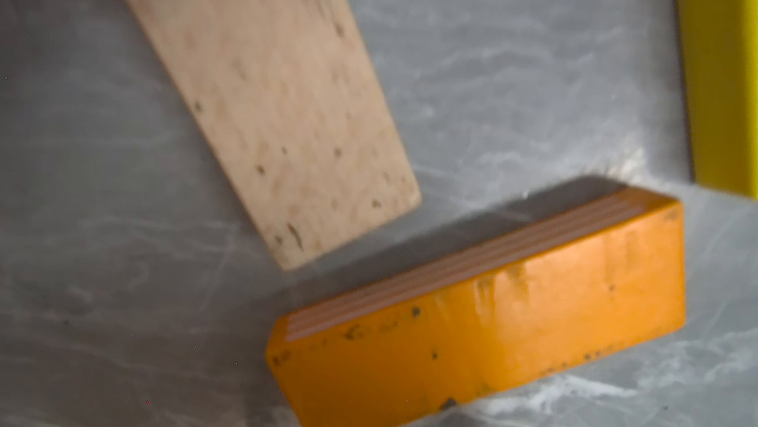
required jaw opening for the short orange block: 3.1 cm.
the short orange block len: 8.6 cm.
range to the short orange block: 7.7 cm.
